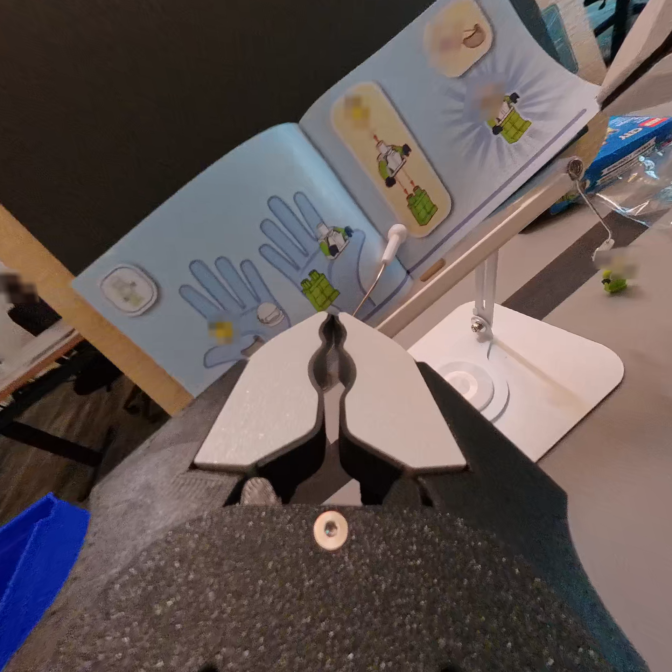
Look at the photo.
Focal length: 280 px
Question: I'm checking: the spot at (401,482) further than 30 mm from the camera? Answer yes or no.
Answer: yes

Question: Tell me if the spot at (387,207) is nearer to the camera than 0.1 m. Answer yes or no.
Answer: no

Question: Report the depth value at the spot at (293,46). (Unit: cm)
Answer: approximately 13.5 cm

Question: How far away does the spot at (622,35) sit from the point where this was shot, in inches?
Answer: approximately 78.9 in

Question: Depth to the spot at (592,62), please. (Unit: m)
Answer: approximately 0.176 m

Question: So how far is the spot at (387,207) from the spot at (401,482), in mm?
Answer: approximately 139 mm

